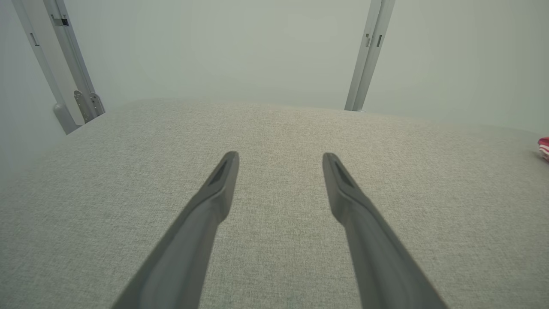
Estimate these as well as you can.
If I'm looking through this camera, how far away is the spot at (419,99) (inches)? Just the number. Answer: 29.9
How far is the spot at (227,179) from where the picture was taken (inches)? Just the number. Answer: 3.4
In this image, is the spot at (160,100) over 40 inches away from the camera? Answer: No
what's the real distance the spot at (227,179) to the spot at (100,104)
Measure in inches. Just the number. Answer: 39.0
Tell me if the spot at (113,123) is farther away than the spot at (442,22). Answer: No
What's the spatial distance between the spot at (113,123) and the spot at (442,22) (inches)? Just the number. Answer: 36.0
